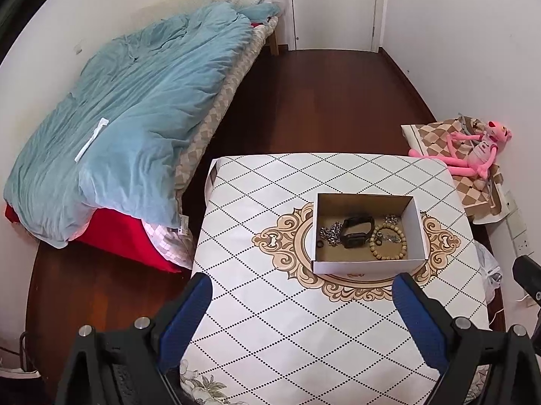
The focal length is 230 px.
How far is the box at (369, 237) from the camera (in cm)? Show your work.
Real size ≈ 14.9 cm
Opposite edges: (368, 280), (371, 194)
Size in the image = √((371 − 368)² + (280 − 194)²) = 86 px
Distance from the camera = focal length × real size / size in the image = 230 × 14.9 / 86 = 39.8 cm
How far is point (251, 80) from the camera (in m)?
1.64
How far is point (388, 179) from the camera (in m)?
0.48
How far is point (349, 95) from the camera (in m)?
1.45
